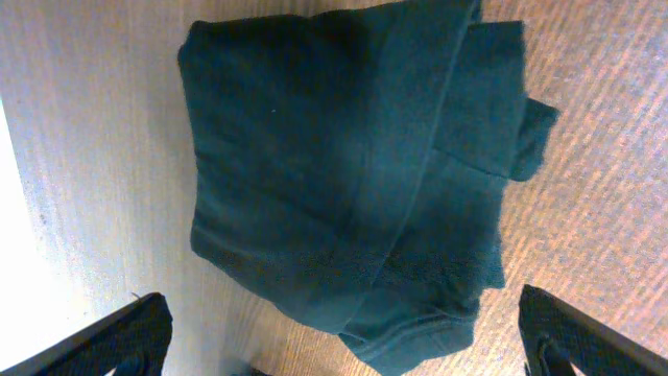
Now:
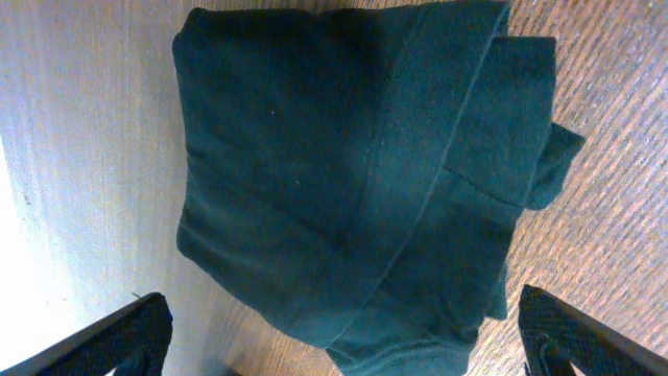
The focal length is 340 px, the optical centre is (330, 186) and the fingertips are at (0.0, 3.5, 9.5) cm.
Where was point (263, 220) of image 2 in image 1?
[270, 214]
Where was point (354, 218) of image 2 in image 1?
[355, 204]
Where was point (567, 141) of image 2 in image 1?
[542, 113]
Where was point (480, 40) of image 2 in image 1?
[456, 29]
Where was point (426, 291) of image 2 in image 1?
[427, 267]
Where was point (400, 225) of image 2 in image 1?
[398, 205]
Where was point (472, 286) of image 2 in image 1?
[469, 258]
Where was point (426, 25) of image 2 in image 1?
[406, 20]
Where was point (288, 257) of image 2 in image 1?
[296, 247]
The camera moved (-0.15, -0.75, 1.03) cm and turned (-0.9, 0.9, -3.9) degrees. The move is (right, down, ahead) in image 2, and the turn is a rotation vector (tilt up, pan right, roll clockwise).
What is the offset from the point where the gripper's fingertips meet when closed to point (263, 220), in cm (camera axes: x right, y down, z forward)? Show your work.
Same point in image 1: (270, 214)
Lens distortion: small
Without the rotation = (270, 214) rotated by (0.9, -0.9, 3.9) degrees = (263, 204)
Parallax in y = 204 − 220 = -16 px
Pixels from centre = 204 − 186 = 18 px
Depth = (focal length × move down − pixels from centre × move ahead) ÷ parallax = (340 × (-0.75) − 18 × 1.03) ÷ (-16) = (-255 − 18.54) ÷ (-16) = -273.54 ÷ (-16) = 17.1 cm
Right of the camera = (x − centre x) × depth ÷ focal length = (263 − 330) × 17.1 ÷ 340 = -3.4 cm
Down from the camera = (y − centre y) × depth ÷ focal length = (220 − 186) × 17.1 ÷ 340 = 1.7 cm
Offset = (right, down, depth) − fingertips = (-3.4, 1.7, 17.1) − (0.0, 3.5, 9.5) = (-3.4, -1.8, 7.6) cm
Would closing now pinch that exact spot? no
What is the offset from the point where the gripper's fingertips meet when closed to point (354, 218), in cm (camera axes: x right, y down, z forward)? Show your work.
Same point in image 1: (355, 204)
Lens distortion: small
Without the rotation = (355, 204) rotated by (0.9, -0.9, 3.9) degrees = (349, 200)
Parallax in y = 200 − 218 = -18 px
Pixels from centre = 200 − 186 = 14 px
Depth = (focal length × move down − pixels from centre × move ahead) ÷ parallax = (340 × (-0.75) − 14 × 1.03) ÷ (-18) = (-255 − 14.42) ÷ (-18) = -269.42 ÷ (-18) = 15.0 cm
Right of the camera = (x − centre x) × depth ÷ focal length = (354 − 330) × 15.0 ÷ 340 = 1.1 cm
Down from the camera = (y − centre y) × depth ÷ focal length = (218 − 186) × 15.0 ÷ 340 = 1.4 cm
Offset = (right, down, depth) − fingertips = (1.1, 1.4, 15.0) − (0.0, 3.5, 9.5) = (1.1, -2.1, 5.5) cm
Would closing now pinch that exact spot? no
